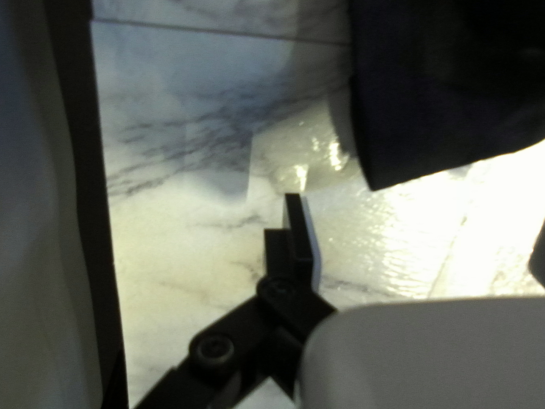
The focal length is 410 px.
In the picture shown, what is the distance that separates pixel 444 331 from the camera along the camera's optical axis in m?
0.077

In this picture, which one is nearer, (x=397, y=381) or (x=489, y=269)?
(x=397, y=381)

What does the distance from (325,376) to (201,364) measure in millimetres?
34

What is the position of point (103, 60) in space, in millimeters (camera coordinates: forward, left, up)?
(139, 57, 49)

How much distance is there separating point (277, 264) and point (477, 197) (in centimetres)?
10.7

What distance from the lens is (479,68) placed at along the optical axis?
0.436 ft

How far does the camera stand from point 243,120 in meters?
0.155

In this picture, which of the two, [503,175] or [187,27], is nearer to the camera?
[187,27]

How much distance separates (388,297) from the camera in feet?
0.692

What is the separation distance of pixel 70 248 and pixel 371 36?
0.139m

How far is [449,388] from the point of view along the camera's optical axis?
0.220 feet

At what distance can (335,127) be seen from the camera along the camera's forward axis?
0.160 meters

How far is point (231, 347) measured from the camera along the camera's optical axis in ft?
0.310

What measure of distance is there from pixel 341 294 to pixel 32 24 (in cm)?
16.8

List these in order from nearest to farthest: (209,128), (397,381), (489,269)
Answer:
1. (397,381)
2. (209,128)
3. (489,269)

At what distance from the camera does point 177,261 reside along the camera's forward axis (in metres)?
0.188

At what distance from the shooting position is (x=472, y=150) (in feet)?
0.481

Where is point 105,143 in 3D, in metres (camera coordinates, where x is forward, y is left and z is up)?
(0.155, 0.063, 0.023)

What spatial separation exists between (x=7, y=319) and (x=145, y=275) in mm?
66

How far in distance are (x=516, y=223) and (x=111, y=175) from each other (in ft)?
0.580

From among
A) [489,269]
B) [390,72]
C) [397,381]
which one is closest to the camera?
[397,381]

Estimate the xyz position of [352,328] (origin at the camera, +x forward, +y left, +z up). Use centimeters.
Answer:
(7.8, -1.5, -2.3)

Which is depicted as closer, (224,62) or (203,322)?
(224,62)
